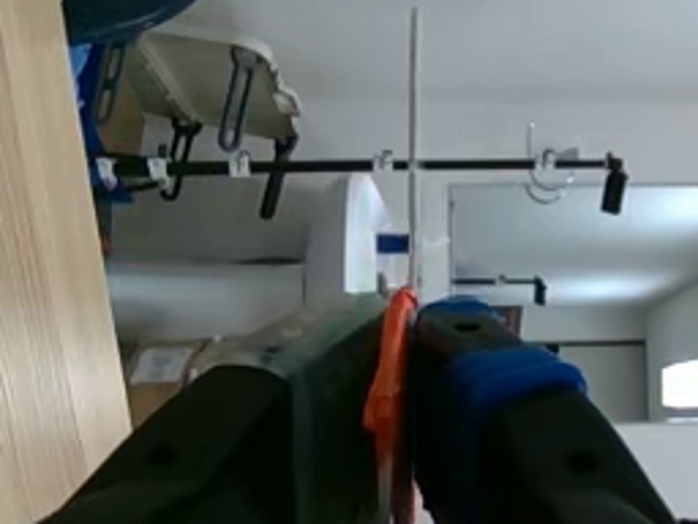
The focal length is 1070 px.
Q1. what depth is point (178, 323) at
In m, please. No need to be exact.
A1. 2.35 metres.

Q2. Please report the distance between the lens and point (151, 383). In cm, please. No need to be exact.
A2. 213 centimetres.

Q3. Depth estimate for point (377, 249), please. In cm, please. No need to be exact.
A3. 250 centimetres.

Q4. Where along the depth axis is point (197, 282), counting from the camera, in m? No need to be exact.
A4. 2.35 metres.

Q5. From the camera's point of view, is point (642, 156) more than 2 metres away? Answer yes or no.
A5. Yes.

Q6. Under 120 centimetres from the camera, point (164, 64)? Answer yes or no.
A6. No.

